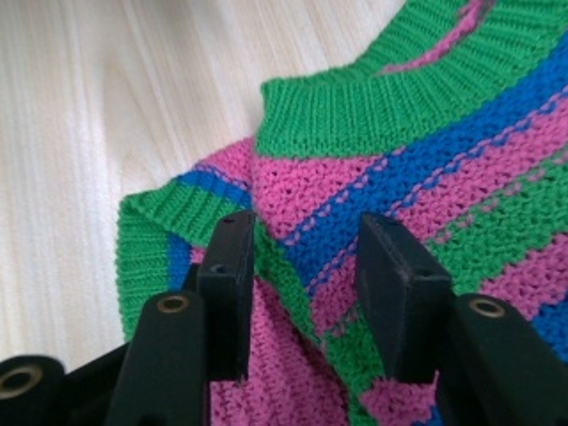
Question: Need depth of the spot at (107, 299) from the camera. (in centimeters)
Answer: 12.7 cm.

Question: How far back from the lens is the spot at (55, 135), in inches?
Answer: 5.6 in.

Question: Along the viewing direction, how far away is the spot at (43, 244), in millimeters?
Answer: 133 mm.

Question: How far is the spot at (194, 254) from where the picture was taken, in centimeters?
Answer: 11.0 cm.

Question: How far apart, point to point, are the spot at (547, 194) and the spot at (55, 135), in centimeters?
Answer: 16.1 cm.

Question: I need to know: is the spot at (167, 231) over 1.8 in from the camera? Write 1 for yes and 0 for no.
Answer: 1

